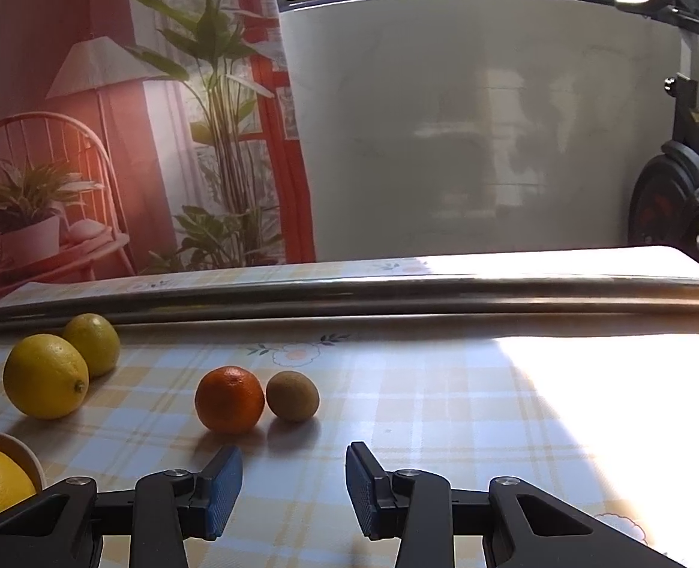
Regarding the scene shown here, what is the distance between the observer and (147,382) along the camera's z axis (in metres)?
0.272

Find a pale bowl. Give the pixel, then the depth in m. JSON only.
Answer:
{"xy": [18, 450], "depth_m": 0.169}

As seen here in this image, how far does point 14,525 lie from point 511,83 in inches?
56.32

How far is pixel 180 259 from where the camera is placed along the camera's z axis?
1038mm

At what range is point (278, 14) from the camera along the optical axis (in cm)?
103.2

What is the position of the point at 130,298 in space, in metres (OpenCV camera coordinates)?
(-0.186, 0.009, 0.351)

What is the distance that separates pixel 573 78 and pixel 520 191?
0.416 meters

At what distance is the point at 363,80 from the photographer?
125.3 centimetres

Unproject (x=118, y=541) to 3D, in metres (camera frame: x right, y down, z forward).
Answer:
(-0.098, 0.109, 0.151)

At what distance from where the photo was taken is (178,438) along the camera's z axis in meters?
0.218

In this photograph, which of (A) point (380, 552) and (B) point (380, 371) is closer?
(A) point (380, 552)

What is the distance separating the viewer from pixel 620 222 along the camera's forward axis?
4.179 ft

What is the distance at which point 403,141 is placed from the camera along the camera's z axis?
4.296 ft

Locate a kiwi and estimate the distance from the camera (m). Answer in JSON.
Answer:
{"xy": [293, 396], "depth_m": 0.215}

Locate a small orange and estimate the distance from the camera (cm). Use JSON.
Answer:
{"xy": [230, 399], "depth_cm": 20.7}

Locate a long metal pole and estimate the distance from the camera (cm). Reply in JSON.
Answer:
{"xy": [373, 291], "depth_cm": 31.7}

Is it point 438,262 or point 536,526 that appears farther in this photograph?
point 438,262

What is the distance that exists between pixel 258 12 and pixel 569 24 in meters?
0.903

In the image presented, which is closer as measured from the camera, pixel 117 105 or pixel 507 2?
pixel 117 105

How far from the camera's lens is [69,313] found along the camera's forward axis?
363 mm

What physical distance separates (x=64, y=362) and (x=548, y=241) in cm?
140.9
